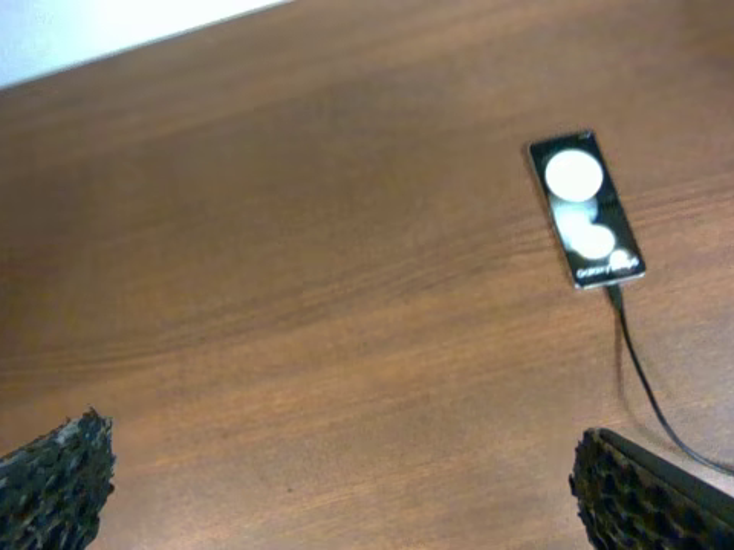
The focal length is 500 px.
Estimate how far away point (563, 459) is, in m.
0.45
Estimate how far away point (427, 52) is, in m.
0.59
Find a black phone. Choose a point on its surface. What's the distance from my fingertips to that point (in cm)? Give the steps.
Where the fingertips would meet: at (347, 451), depth ≈ 9.5 cm
Black phone: at (601, 251), depth ≈ 49.6 cm
Forward = object depth - fingertip depth = 49.6 - 9.5 = 40.1 cm
Right of the fingertips ≈ 25.1 cm
Down from the fingertips ≈ -5.9 cm
Total distance = √(forward² + right² + down²) = √(40.1² + 25.1² + (-5.9)²) = 47.7 cm
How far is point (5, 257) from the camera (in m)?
0.58
